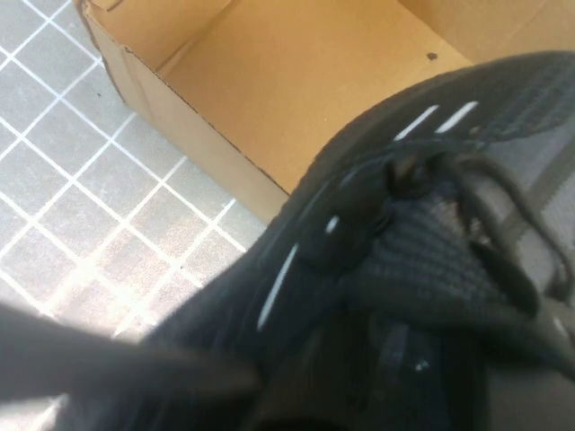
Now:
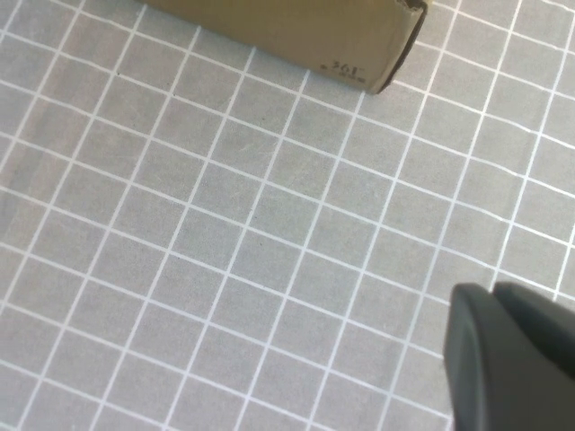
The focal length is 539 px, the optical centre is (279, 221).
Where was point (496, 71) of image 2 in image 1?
out of view
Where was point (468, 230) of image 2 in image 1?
out of view
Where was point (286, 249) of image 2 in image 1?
out of view
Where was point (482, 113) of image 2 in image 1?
out of view
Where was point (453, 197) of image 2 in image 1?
out of view
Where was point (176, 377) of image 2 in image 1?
out of view
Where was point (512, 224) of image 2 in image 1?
out of view
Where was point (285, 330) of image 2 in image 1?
out of view
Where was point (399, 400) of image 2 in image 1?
out of view
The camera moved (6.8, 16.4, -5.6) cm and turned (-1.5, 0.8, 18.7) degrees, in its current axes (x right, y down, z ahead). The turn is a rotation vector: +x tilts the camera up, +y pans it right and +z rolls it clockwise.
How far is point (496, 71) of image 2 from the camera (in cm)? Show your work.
In image 1: out of view, so can't triangulate
Depth by eye ≈ 45.1 cm
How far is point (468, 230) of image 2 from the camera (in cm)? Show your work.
In image 1: out of view, so can't triangulate
Depth by eye ≈ 42.4 cm
